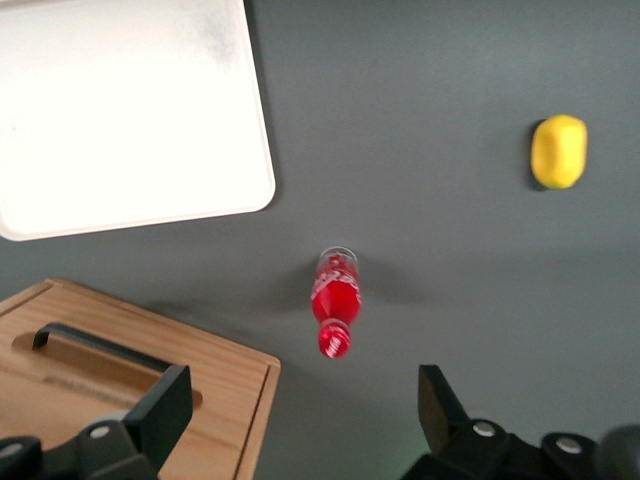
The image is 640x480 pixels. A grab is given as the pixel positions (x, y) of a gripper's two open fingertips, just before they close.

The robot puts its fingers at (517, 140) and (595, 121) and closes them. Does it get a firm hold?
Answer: Yes

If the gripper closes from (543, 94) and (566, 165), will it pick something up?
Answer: No

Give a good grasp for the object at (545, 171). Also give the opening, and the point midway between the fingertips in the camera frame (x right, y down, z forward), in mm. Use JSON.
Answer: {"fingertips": [[518, 168], [591, 141]], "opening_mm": 84, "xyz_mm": [263, -98, 437]}

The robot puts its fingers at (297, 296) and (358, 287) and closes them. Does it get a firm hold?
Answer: No

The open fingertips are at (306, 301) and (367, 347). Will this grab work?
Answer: Yes

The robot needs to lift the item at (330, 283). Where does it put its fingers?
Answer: [[304, 317], [365, 326]]

